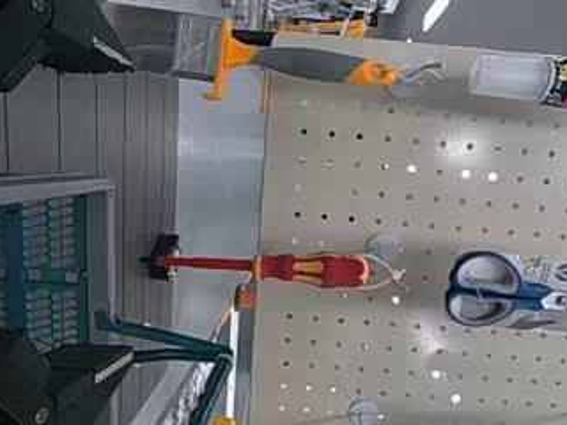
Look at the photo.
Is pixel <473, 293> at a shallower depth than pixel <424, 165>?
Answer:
yep
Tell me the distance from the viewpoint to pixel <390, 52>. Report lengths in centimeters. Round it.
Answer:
38
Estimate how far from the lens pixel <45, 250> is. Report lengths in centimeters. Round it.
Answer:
36
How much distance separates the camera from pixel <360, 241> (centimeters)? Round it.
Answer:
41
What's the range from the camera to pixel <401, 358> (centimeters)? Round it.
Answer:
43
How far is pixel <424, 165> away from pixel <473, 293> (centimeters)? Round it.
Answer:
14
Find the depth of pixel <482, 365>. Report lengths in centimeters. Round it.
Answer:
42
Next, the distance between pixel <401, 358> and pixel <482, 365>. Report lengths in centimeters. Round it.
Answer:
10
